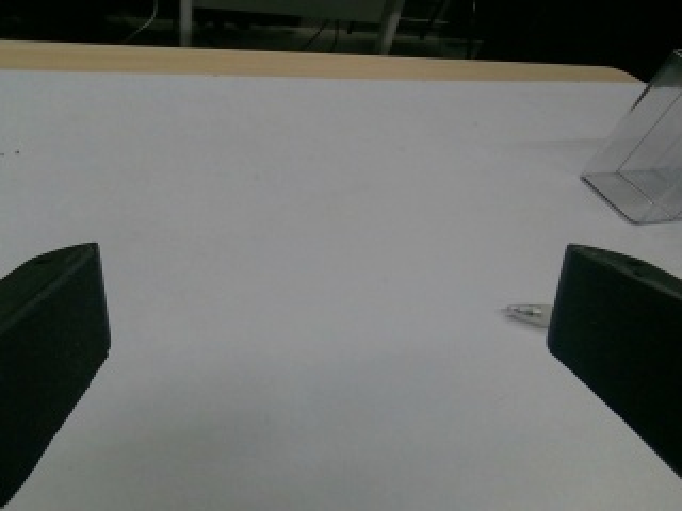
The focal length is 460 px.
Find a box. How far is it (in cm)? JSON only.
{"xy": [678, 137], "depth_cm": 29.9}
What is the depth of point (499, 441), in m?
0.20
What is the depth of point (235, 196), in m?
0.28
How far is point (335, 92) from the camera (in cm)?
39.4
